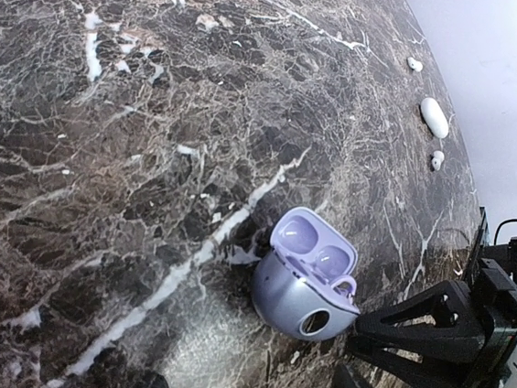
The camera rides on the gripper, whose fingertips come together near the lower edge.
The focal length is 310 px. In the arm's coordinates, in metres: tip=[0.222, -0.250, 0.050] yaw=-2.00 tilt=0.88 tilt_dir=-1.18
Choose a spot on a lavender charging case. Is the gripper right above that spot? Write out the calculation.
Lavender charging case: pixel (303, 283)
Going straight down, the gripper lands at: (191, 361)
Error right in the picture: about 0.032 m
Error up in the picture: about 0.033 m
Picture right, in the arm's axes = (cos(yaw), sin(yaw)) = (cos(-2.00), sin(-2.00)) = (-0.416, -0.909)
Picture up, in the arm's axes = (-sin(yaw), cos(yaw)) = (0.909, -0.416)
Move = error right * picture right + error up * picture up = 0.032 * (-0.416, -0.909) + 0.033 * (0.909, -0.416) = (0.017, -0.043) m
Target = tip + move = (0.222, -0.250) + (0.017, -0.043) = (0.239, -0.293) m
Length of the move = sqrt(0.017^2 + (-0.043)^2) = 0.046 m
Lined up (within 0.02 m)? 0.046 >= 0.02, so no
